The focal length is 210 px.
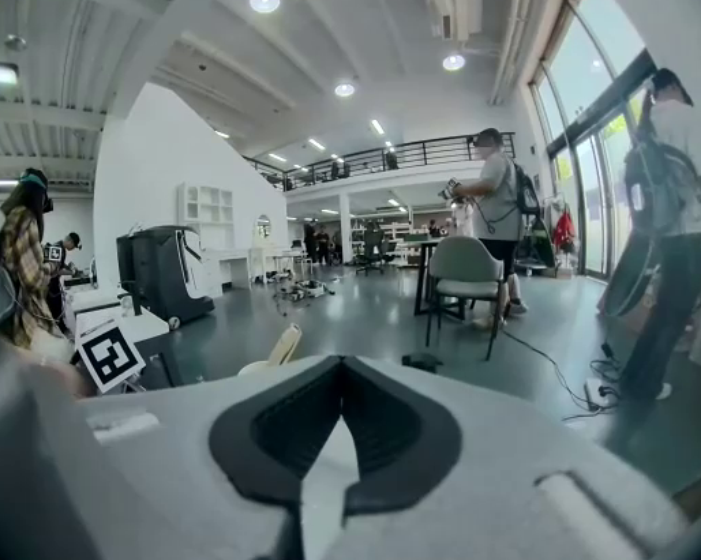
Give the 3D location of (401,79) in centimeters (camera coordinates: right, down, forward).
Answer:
(164.6, -611.0, 450.0)

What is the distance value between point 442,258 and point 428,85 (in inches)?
263.77

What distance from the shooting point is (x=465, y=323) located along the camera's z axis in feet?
5.736

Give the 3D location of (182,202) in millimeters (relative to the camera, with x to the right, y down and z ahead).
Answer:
(-2670, -1159, 2531)

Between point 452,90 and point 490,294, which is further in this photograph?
point 452,90

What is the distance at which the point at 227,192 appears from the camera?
3295mm

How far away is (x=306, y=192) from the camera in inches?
257.68

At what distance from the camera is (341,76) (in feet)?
15.075

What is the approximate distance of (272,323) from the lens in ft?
6.681

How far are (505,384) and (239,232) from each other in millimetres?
4472

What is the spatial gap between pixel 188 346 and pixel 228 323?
1.882 ft

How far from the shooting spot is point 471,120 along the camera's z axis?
4.335 m

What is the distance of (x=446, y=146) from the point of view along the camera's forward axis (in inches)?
190.08

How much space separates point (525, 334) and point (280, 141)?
8.778 m

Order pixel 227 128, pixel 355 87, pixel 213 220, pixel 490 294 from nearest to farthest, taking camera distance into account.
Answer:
pixel 490 294 < pixel 213 220 < pixel 355 87 < pixel 227 128

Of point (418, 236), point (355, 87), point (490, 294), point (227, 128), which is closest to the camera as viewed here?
point (490, 294)

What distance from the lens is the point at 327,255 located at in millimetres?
6451

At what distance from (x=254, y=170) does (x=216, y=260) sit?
2.442 meters

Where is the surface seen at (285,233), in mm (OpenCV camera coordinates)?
(-1734, -1218, 5223)

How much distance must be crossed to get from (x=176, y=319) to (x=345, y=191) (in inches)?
223.93

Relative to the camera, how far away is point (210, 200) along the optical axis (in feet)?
9.909

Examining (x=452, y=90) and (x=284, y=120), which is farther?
(x=284, y=120)

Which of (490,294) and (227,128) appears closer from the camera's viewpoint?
(490,294)
